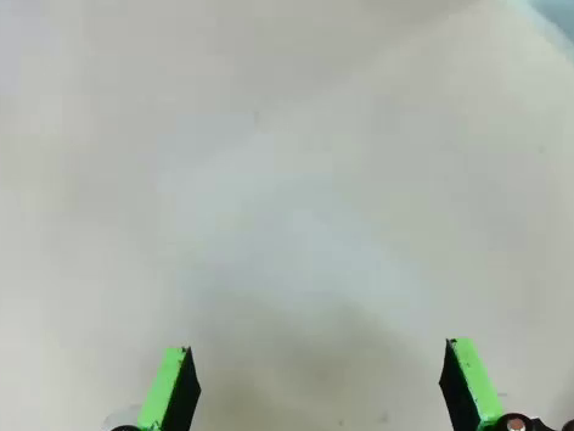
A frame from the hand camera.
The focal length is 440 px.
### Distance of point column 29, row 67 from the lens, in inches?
It's about 10.0 inches away.

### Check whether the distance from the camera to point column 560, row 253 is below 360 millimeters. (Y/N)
Y

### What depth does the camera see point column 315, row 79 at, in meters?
Somewhere near 0.270 meters.

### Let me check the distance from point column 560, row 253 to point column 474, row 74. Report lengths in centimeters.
I get 14.0 centimeters.

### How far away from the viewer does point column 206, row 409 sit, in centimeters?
It's about 23.4 centimeters away.

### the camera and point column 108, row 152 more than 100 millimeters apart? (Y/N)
Y

